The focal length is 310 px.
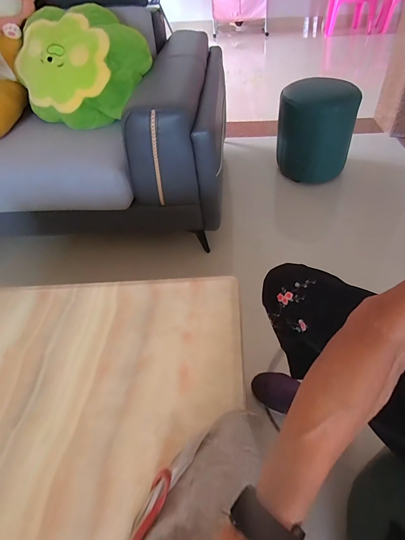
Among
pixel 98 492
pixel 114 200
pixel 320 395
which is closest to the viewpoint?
pixel 320 395

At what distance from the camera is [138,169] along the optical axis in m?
0.946

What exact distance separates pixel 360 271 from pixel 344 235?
0.341 meters

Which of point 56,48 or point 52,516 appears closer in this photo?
point 52,516

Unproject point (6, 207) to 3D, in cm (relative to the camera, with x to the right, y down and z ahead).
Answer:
(-62.7, -21.3, 105.9)

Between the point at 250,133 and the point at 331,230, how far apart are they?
877mm

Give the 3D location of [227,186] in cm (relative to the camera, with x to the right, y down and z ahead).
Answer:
(16.0, -53.3, 187.4)

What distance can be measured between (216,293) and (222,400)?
0.166m

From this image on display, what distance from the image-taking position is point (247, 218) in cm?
195.0

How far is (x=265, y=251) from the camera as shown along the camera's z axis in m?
2.010

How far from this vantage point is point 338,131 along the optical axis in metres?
1.370

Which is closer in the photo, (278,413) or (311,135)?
(278,413)

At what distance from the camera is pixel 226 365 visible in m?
0.465

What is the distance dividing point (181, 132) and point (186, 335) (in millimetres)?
605

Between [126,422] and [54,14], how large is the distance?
1.370 m

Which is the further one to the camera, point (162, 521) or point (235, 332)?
point (235, 332)

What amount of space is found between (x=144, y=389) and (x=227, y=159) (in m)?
1.623

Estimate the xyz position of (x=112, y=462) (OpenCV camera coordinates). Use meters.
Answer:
(-0.101, 0.221, 0.414)

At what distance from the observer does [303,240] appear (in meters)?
2.049

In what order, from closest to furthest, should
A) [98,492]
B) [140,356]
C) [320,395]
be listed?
1. [320,395]
2. [98,492]
3. [140,356]

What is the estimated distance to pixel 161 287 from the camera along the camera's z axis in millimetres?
566

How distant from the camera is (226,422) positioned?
1.378 ft

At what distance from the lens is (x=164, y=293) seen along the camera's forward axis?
55.5 centimetres
